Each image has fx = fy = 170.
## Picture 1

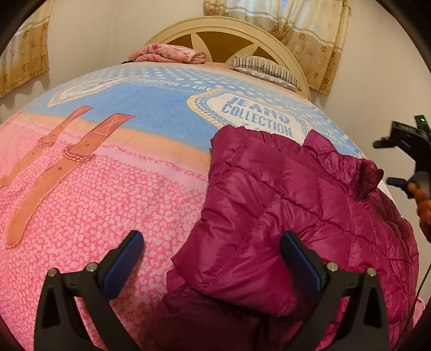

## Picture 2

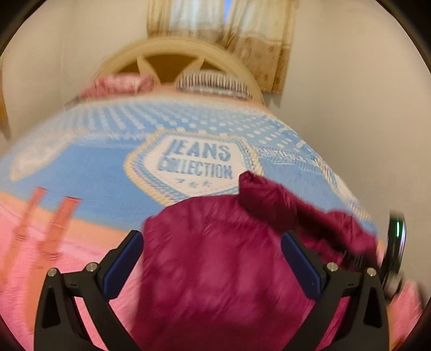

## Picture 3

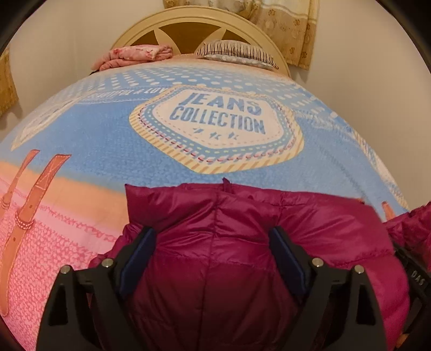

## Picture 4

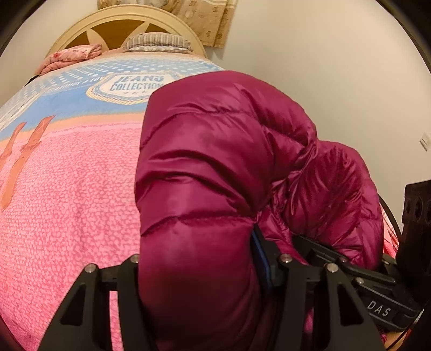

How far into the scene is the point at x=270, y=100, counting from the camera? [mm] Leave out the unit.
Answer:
103
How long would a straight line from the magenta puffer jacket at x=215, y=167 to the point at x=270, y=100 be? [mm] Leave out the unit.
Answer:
67
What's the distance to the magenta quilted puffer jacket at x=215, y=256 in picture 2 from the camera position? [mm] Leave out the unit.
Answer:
199
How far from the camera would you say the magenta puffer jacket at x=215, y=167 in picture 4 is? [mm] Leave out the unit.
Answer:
88
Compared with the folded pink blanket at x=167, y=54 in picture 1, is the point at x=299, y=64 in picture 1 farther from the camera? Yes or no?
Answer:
yes
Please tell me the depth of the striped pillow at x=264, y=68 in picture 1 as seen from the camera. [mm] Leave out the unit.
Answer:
1029
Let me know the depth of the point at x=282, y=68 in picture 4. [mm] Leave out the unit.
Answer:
1261
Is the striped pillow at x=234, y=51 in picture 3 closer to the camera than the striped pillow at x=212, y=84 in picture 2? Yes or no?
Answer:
yes
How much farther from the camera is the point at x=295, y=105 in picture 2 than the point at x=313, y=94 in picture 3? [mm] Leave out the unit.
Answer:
228
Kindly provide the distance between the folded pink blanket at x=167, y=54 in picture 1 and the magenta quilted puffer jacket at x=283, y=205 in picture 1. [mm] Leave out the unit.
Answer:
1261
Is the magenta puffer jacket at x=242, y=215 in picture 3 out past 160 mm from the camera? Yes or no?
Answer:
no
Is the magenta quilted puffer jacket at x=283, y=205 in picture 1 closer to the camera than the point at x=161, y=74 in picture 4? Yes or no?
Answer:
yes
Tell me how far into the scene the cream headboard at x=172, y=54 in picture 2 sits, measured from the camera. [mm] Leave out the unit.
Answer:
1157
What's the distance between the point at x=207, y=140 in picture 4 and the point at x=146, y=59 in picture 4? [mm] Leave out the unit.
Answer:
1028
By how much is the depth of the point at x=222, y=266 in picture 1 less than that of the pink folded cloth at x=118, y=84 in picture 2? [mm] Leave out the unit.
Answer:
795
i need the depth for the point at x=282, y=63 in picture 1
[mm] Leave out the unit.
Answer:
1144
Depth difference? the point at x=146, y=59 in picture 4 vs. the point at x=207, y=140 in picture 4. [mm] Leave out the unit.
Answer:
634
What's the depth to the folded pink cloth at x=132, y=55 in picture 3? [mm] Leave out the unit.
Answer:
751
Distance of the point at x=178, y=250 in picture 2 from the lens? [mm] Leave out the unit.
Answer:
192
